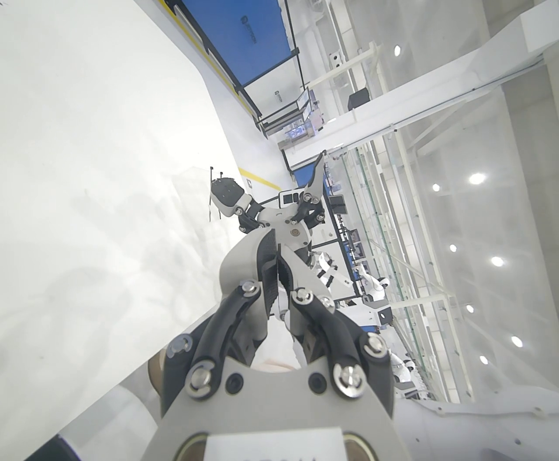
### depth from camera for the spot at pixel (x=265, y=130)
11.5 feet.

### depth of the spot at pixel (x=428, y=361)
14.6 feet.

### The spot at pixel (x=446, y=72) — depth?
8.6 feet.

